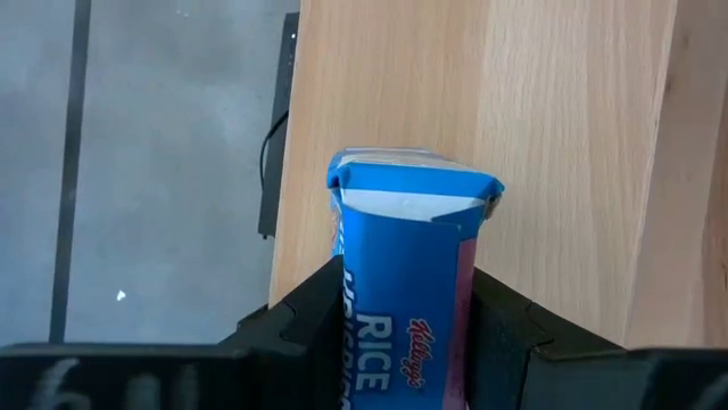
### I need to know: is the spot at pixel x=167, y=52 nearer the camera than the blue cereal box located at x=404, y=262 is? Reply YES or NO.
NO

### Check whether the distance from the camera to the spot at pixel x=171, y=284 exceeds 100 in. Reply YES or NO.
NO

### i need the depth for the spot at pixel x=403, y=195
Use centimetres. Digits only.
7.0

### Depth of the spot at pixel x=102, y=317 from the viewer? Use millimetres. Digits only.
1395

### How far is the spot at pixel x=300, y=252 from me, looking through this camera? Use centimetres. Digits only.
21.1

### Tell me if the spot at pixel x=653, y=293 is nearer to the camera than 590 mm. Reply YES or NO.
YES

